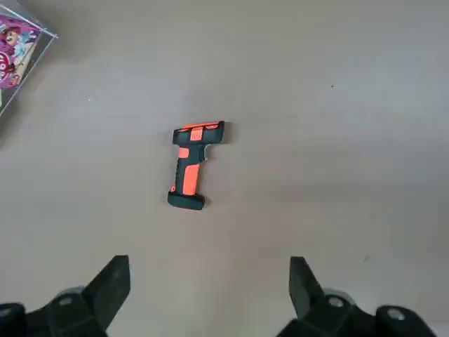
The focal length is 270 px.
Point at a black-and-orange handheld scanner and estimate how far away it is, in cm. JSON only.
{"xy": [192, 163], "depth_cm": 55.7}
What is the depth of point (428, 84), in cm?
54.7
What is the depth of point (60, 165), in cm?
60.2
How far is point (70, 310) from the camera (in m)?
0.092
